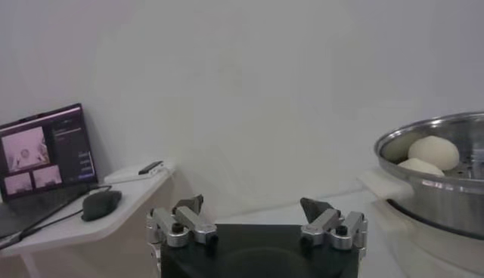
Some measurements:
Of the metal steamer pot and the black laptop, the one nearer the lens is the metal steamer pot.
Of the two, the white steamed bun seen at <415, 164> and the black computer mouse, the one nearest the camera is the white steamed bun.
